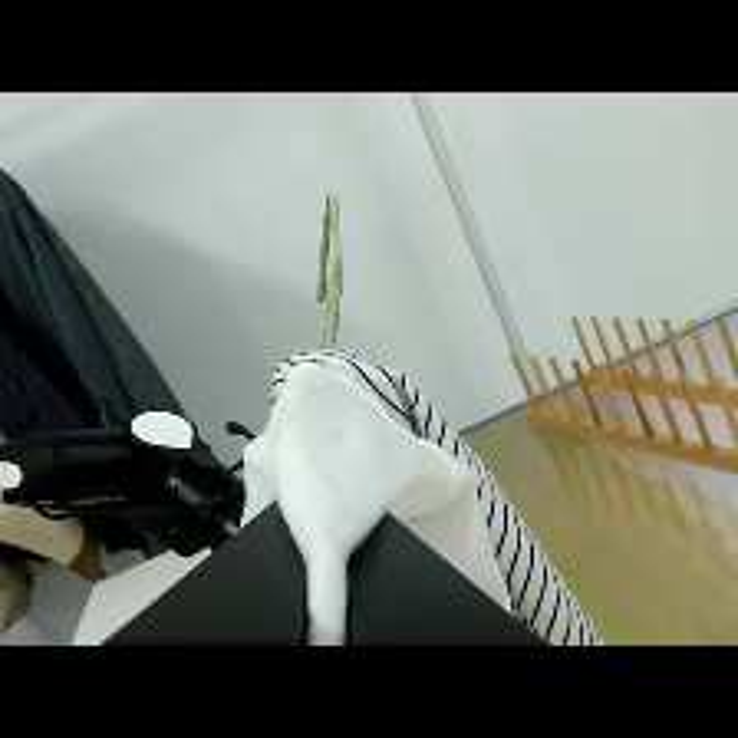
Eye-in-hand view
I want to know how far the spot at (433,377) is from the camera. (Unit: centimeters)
122.0 centimetres.
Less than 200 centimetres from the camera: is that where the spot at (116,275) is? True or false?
True.
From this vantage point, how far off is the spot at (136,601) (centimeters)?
105.7 centimetres.
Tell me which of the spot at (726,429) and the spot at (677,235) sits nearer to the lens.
The spot at (726,429).
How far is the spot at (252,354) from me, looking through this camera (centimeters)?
122.7 centimetres.
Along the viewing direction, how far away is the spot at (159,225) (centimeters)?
117.1 centimetres.
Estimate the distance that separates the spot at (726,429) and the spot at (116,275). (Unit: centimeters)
87.6 centimetres.
